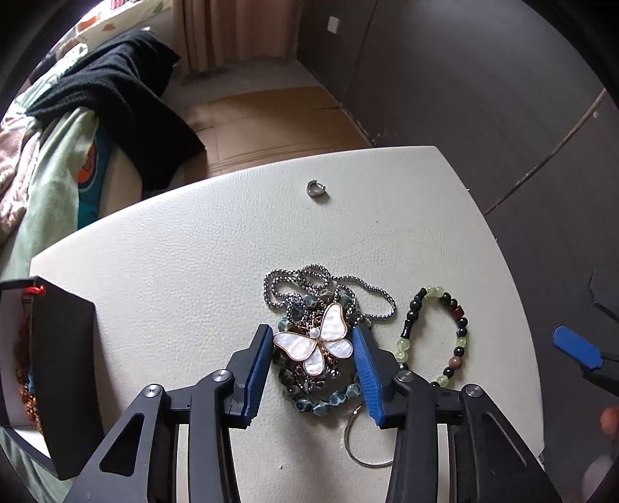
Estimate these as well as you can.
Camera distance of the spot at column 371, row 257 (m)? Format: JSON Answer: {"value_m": 0.151}
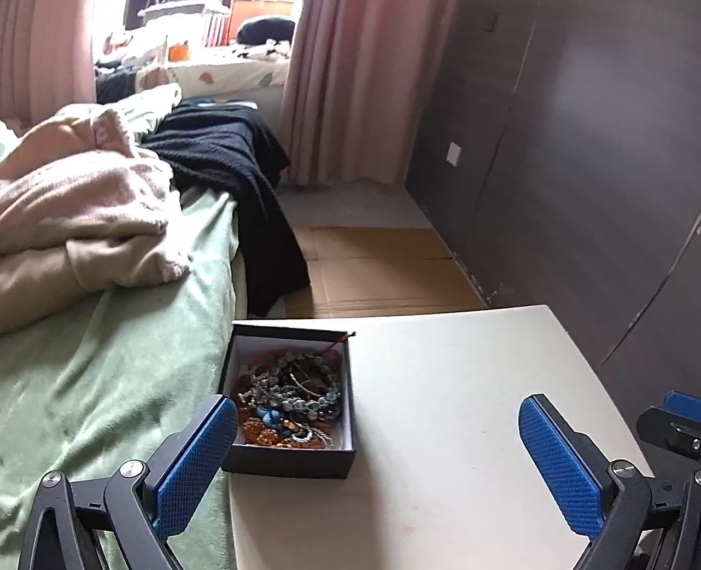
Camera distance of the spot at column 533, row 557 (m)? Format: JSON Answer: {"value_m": 0.184}
